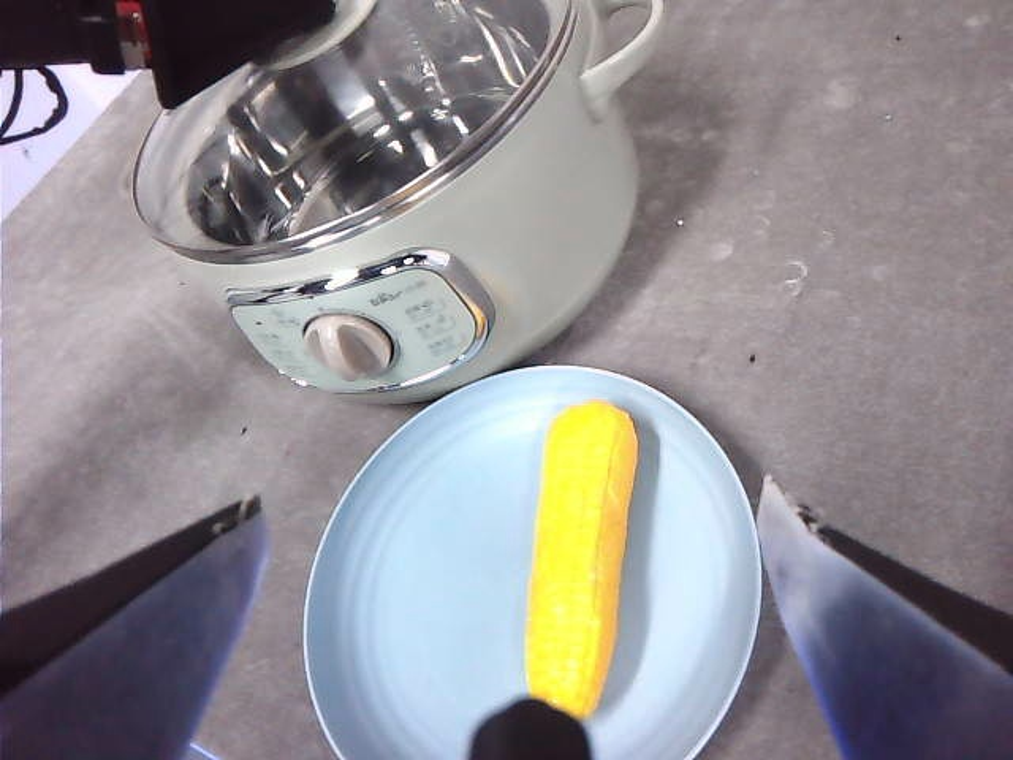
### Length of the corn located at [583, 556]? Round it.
about 12 cm

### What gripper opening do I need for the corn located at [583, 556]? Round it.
about 4 cm

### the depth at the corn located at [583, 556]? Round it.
about 28 cm

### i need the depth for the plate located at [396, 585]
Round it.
about 34 cm

